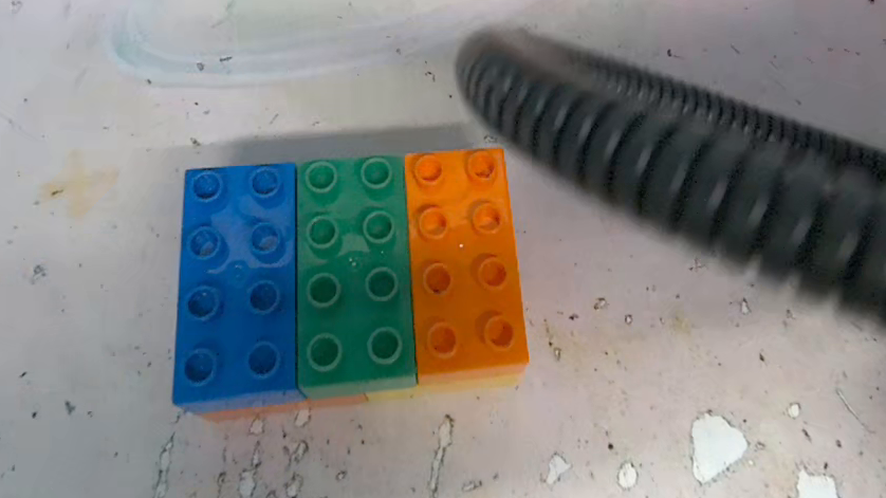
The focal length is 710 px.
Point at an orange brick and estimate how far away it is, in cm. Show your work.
Pixel: (462, 219)
Endpoints: (456, 152), (474, 379)
Size in pixels = sqrt((474 - 456)^2 + (379 - 152)^2) = 228 px
Physical size ≈ 6.4 cm
Depth = focal length * physical size / size in pixels = 710 * 6.4 / 228 = 19.9 cm
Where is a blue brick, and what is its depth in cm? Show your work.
Pixel: (236, 250)
Endpoints: (231, 167), (237, 408)
Size in pixels = sqrt((237 - 231)^2 + (408 - 167)^2) = 241 px
Physical size ≈ 6.5 cm
Depth = focal length * physical size / size in pixels = 710 * 6.5 / 241 = 19.1 cm
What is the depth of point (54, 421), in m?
0.217
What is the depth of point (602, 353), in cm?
24.4
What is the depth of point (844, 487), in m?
0.236
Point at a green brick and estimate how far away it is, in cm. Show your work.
Pixel: (356, 333)
Endpoints: (344, 160), (358, 393)
Size in pixels = sqrt((358 - 344)^2 + (393 - 160)^2) = 233 px
Physical size ≈ 6.5 cm
Depth = focal length * physical size / size in pixels = 710 * 6.5 / 233 = 19.8 cm
